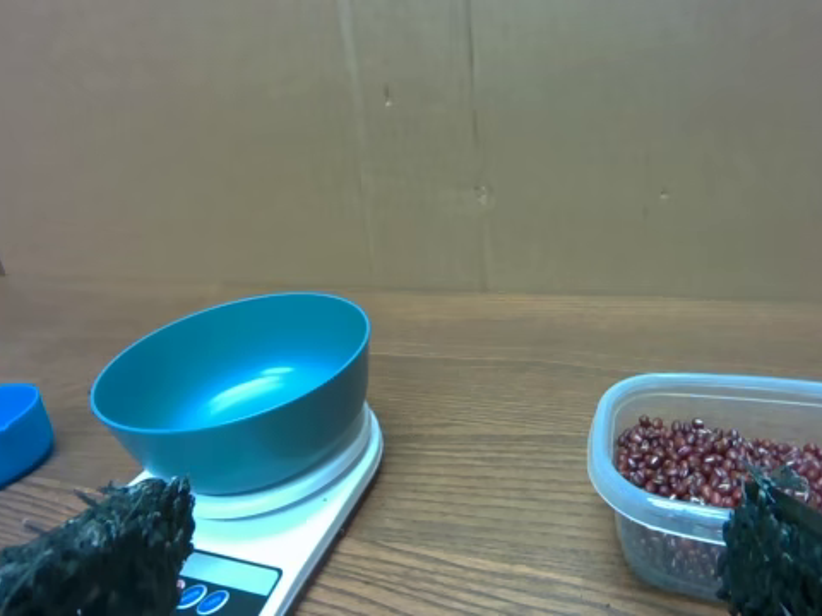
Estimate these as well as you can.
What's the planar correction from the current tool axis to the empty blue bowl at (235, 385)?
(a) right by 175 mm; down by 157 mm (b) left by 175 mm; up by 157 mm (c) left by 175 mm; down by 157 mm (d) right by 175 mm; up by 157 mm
(c) left by 175 mm; down by 157 mm

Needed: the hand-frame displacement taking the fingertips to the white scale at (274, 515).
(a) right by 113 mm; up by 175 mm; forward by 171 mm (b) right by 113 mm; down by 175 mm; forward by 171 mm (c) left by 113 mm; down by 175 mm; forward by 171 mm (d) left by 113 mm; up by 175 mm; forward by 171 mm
(c) left by 113 mm; down by 175 mm; forward by 171 mm

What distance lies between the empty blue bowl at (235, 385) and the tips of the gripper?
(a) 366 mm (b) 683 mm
(a) 366 mm

